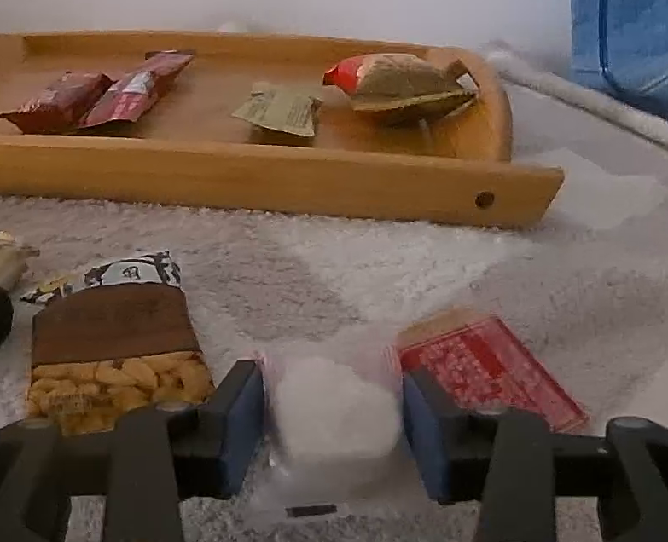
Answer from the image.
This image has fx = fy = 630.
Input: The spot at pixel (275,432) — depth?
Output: roughly 125 mm
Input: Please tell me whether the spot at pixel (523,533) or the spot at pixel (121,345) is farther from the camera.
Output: the spot at pixel (121,345)
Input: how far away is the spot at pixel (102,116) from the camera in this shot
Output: roughly 291 mm
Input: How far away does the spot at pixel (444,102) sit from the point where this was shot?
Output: roughly 306 mm
